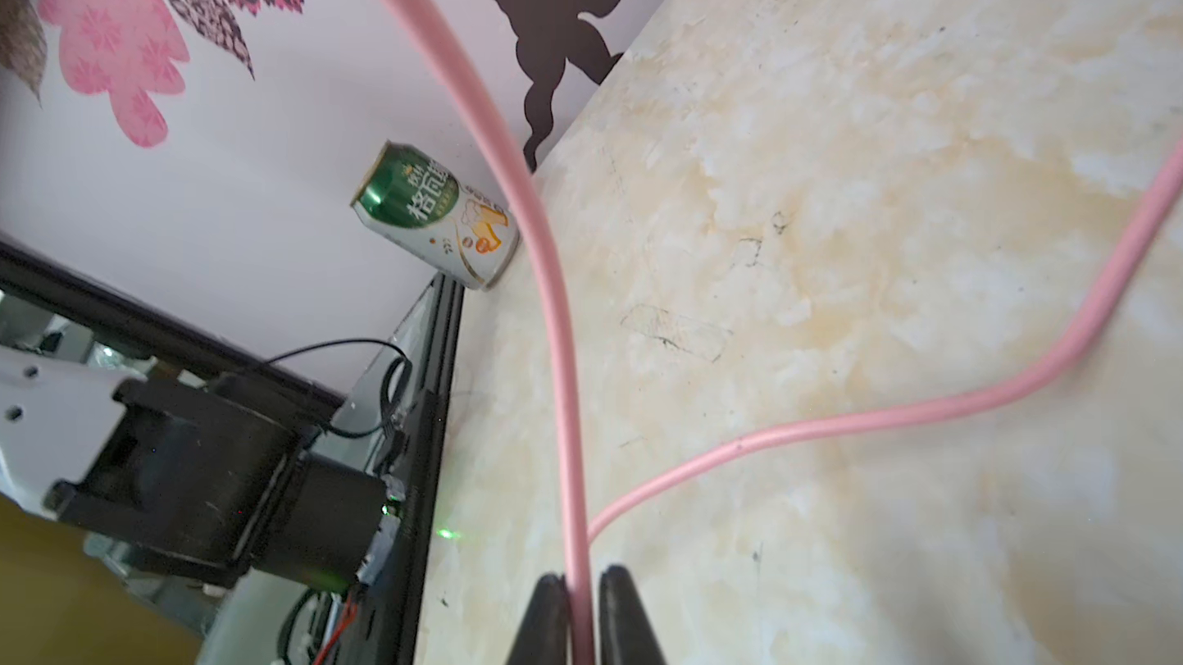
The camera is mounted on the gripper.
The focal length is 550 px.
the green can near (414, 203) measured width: 5.8 centimeters
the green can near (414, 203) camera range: 38.4 centimeters
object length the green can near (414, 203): 11.2 centimeters
